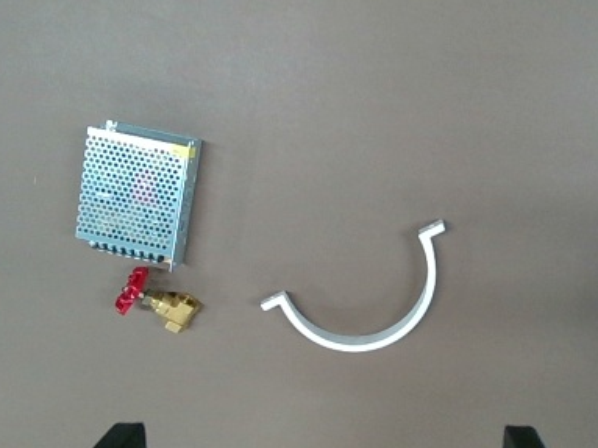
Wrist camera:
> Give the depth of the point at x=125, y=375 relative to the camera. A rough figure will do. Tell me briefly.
It's roughly 67 cm from the lens.
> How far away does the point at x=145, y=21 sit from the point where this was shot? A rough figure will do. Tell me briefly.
It's 60 cm away.
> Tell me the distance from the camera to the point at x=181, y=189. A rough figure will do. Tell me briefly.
The depth is 59 cm.
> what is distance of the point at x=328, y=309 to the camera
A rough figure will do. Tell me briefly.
That's 63 cm.
